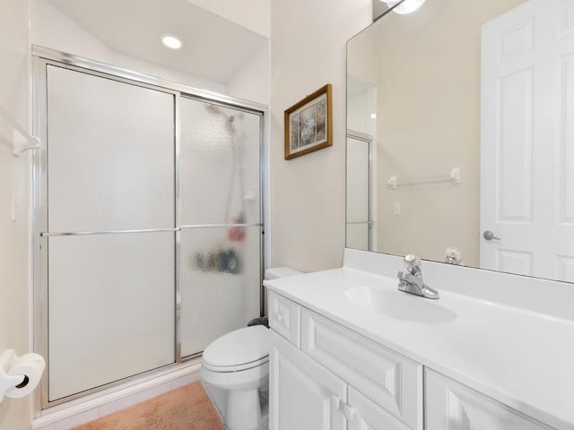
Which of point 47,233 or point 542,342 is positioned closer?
point 542,342

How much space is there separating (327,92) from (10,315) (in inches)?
69.5

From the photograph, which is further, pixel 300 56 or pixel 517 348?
pixel 300 56

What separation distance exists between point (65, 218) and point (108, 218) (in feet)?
0.65

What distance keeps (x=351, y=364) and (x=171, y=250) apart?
142 cm

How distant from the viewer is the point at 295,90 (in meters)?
1.79

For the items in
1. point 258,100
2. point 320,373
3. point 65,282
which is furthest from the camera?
point 258,100

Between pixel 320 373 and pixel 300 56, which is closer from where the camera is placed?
pixel 320 373

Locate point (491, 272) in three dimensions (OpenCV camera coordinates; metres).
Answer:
(0.66, 0.19, 0.84)

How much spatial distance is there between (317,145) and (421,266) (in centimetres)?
90

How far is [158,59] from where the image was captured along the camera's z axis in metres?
2.26

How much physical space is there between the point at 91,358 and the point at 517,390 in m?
1.93

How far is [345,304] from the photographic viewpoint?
0.82 m

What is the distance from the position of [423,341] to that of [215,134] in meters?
1.80

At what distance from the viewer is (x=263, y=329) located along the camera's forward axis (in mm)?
1501

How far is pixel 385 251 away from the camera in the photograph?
1.18m

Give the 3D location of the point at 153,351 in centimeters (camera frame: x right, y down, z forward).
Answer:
(-87, 89, 169)

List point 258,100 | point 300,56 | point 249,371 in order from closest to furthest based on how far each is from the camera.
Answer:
point 249,371, point 300,56, point 258,100

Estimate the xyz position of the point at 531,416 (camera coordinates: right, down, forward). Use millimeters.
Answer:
(370, 305, 392)

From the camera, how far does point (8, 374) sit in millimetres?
820

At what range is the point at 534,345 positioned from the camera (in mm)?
568

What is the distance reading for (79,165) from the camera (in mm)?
1448

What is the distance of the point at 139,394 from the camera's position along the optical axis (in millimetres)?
1584
